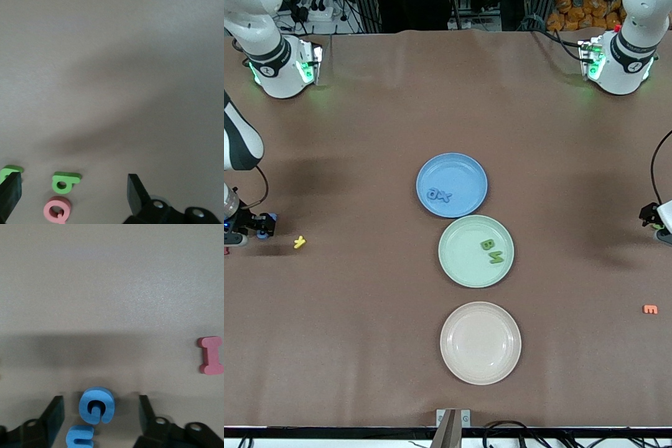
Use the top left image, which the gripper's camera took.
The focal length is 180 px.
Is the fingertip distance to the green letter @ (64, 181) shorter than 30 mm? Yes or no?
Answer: no
